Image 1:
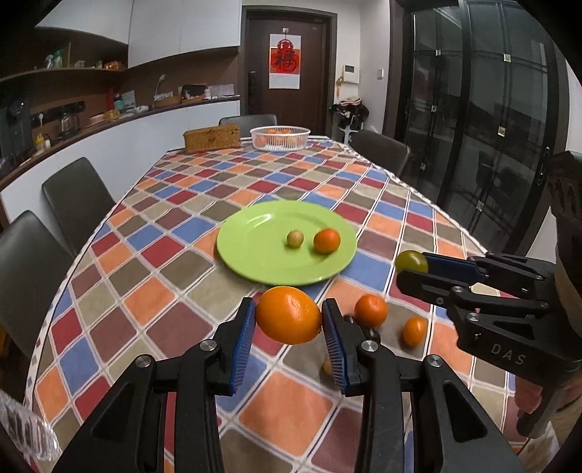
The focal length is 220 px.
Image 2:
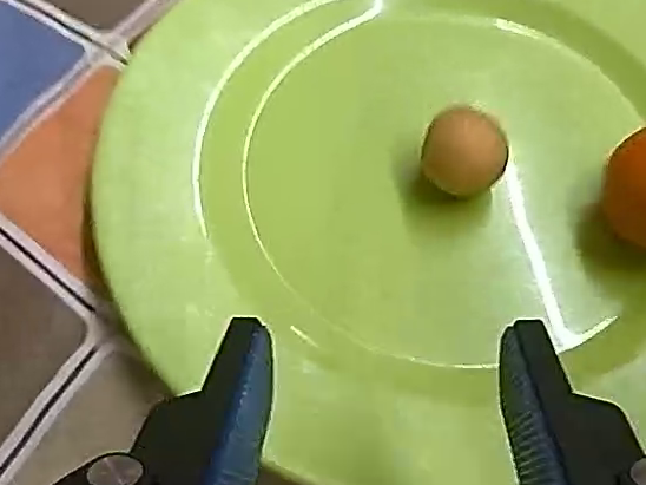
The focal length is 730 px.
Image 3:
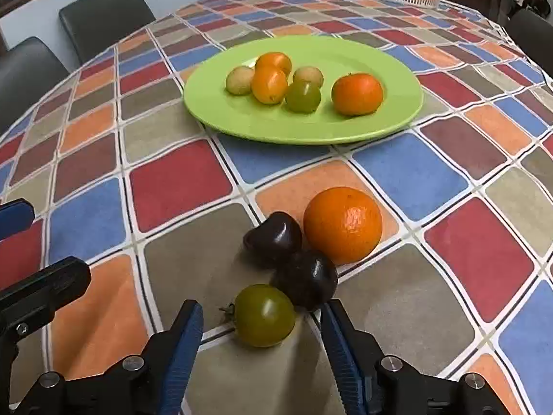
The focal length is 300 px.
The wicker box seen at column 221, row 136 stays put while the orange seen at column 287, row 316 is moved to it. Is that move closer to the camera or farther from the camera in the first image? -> farther
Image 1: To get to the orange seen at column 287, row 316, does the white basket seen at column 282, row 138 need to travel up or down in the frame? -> down
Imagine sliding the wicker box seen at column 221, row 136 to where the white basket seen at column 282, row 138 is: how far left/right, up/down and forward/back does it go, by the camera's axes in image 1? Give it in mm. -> right by 269 millimetres, then down by 46 millimetres, then back by 37 millimetres
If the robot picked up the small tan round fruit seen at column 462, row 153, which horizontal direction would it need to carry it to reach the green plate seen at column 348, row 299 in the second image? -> left
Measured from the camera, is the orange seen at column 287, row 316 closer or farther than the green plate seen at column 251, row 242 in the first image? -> closer
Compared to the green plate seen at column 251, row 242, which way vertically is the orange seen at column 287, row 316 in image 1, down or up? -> down
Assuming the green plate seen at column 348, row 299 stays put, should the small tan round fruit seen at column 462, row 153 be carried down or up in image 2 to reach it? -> down
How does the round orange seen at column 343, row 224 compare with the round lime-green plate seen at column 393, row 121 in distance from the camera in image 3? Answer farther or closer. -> closer
